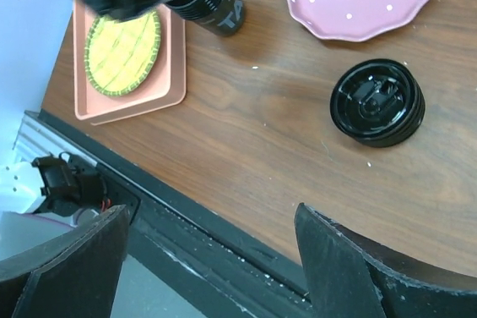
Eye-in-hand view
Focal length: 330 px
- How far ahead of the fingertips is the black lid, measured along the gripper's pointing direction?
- 21.1 cm.
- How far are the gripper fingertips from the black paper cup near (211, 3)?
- 35.2 cm.
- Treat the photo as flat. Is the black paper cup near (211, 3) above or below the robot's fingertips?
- Above.
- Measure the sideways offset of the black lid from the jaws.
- 18.3 cm right.
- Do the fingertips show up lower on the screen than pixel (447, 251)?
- No.
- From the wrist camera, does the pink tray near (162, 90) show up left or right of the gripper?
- Left.
